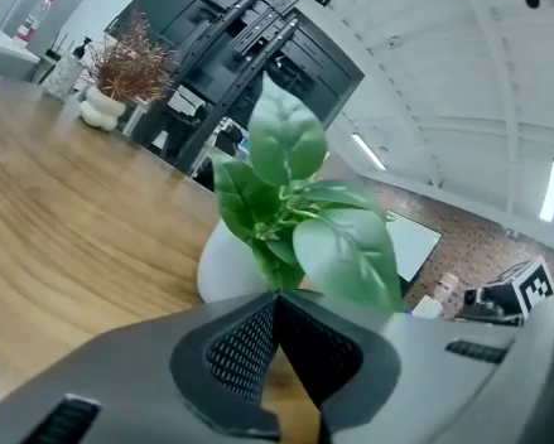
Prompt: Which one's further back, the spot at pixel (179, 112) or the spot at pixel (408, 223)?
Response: spot at pixel (408, 223)

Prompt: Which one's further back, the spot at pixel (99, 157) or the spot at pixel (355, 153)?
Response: spot at pixel (355, 153)

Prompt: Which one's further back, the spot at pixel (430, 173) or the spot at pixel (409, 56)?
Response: spot at pixel (430, 173)

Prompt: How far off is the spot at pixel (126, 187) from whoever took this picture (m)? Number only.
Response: 0.25

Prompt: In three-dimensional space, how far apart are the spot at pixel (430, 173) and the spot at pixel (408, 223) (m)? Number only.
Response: 1.37

